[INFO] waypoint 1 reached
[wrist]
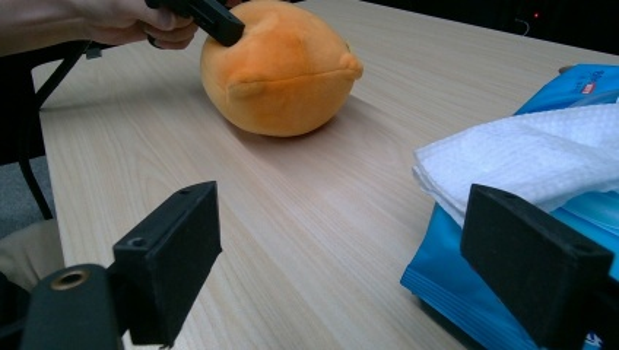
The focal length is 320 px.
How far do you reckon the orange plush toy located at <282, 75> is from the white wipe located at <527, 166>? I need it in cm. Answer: 17.0 centimetres
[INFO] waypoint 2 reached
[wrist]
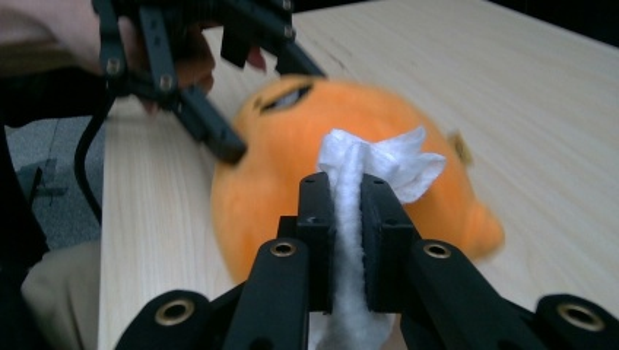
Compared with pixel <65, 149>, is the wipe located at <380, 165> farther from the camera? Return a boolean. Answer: False
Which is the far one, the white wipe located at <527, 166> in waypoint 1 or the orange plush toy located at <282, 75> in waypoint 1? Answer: The orange plush toy
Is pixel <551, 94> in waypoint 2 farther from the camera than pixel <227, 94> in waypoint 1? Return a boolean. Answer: True
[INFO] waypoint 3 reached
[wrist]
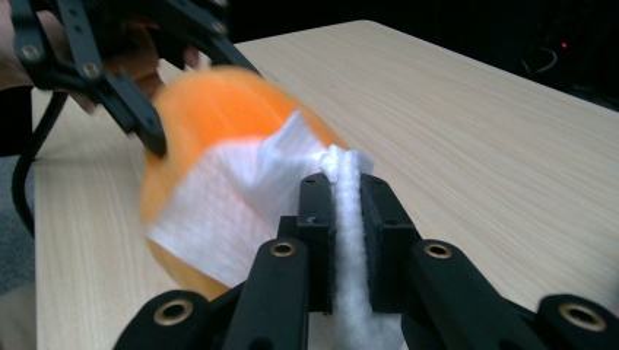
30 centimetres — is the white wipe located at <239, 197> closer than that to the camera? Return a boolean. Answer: True
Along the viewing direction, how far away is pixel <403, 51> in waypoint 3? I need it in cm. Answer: 54.8 centimetres
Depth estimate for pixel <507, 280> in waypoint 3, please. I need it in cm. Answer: 21.5 centimetres
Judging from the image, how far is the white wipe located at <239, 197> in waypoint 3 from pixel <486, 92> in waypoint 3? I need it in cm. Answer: 44.0 centimetres
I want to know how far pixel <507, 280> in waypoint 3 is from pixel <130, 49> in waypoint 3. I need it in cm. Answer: 29.6 centimetres
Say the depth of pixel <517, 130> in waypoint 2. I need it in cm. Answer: 28.9 centimetres
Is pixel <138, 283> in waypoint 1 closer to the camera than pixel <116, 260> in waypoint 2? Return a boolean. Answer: True
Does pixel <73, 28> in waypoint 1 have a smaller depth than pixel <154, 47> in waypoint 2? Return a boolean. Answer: False
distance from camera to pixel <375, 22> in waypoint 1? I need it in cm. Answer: 55.8 centimetres
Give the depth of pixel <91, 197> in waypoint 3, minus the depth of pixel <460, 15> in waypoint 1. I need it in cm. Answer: -117.6 centimetres
